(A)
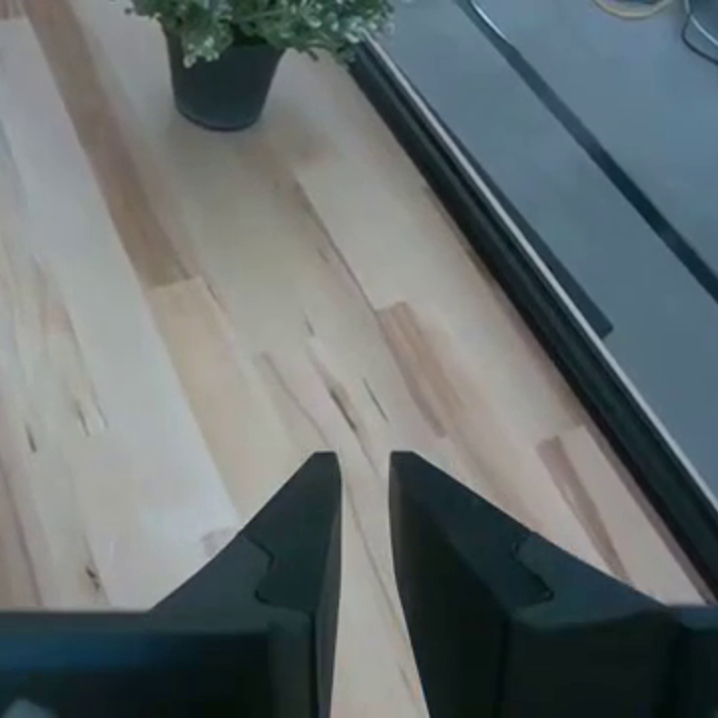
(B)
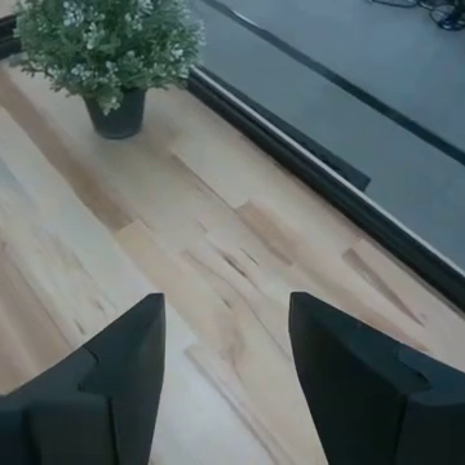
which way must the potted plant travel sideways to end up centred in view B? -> Right
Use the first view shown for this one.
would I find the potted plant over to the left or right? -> Left
